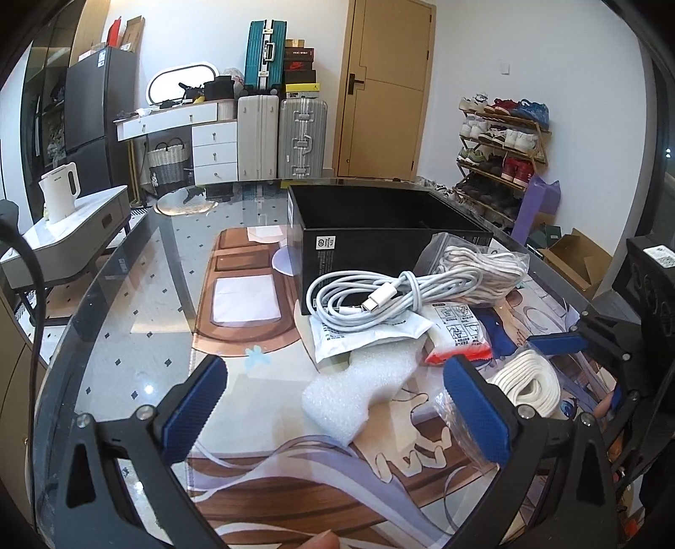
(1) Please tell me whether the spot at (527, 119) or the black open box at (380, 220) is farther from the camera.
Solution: spot at (527, 119)
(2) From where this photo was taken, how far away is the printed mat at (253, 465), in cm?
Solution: 11
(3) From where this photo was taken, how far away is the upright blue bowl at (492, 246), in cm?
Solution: not in the image
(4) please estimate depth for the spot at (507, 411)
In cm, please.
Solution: 7
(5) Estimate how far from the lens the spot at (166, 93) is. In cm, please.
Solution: 136
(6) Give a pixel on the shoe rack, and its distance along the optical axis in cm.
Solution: (502, 144), 120 cm
